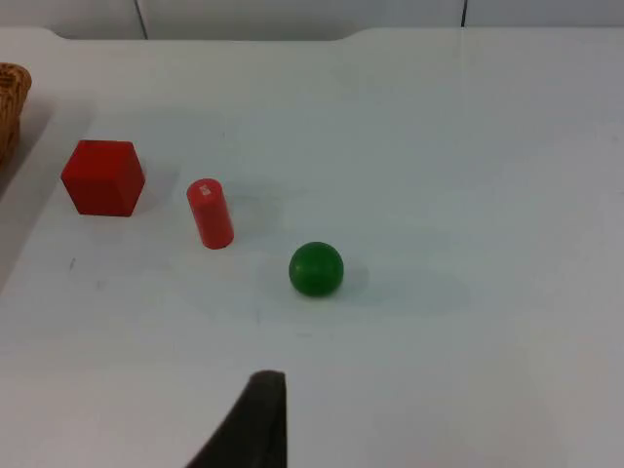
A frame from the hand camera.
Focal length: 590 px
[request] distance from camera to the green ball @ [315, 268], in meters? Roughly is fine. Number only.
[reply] 0.45
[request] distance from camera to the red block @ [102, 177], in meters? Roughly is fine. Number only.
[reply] 0.51
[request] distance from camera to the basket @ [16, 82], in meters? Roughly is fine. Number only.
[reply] 0.58
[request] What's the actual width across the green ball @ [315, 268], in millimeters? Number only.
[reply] 42
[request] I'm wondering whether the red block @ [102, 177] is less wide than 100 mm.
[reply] Yes.
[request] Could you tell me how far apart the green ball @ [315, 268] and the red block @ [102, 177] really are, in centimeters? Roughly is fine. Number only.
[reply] 20
